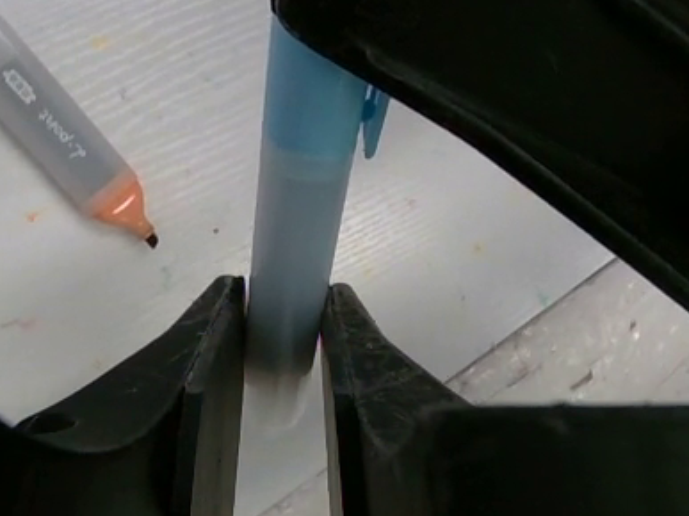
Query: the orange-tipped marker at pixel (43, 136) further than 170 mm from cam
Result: Yes.
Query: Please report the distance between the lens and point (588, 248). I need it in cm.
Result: 39.6 cm.
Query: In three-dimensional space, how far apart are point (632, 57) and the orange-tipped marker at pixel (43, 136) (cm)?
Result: 21.6 cm.
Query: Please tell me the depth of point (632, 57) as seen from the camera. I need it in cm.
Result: 7.8 cm.
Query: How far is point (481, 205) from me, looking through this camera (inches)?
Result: 13.9 in.
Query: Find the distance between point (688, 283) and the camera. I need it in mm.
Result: 92 mm.
